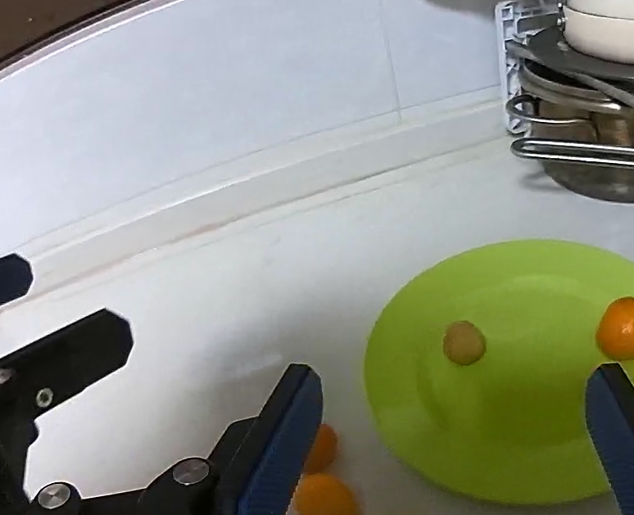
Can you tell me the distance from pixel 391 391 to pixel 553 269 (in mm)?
158

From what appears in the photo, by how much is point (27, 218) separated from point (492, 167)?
54.4cm

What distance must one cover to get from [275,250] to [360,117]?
17.4 centimetres

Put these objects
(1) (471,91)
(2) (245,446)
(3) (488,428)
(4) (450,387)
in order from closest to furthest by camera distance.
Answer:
(2) (245,446) → (3) (488,428) → (4) (450,387) → (1) (471,91)

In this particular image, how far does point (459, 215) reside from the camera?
1.508 ft

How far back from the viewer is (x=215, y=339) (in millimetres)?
418

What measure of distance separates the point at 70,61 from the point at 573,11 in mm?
491

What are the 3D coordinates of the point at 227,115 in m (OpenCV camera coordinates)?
(-0.099, -0.145, 0.514)

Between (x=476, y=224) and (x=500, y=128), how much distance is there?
181 millimetres

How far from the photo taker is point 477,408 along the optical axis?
289mm

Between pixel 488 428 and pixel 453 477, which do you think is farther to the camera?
pixel 488 428

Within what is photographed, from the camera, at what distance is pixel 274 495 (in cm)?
8.6

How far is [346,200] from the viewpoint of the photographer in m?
0.537

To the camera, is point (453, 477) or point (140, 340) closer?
point (453, 477)

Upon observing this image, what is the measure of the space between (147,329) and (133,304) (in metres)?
0.049

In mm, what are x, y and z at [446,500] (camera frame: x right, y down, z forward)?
(65, 137, 253)

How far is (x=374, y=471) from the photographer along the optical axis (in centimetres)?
28.2

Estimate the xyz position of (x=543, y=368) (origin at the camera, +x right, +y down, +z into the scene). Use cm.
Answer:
(14.2, 7.3, 29.5)

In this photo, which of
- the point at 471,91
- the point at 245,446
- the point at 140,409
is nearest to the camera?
the point at 245,446

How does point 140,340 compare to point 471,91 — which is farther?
point 471,91

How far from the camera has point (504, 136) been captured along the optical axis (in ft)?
1.834

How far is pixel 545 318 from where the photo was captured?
0.325m

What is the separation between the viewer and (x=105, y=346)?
0.462 feet
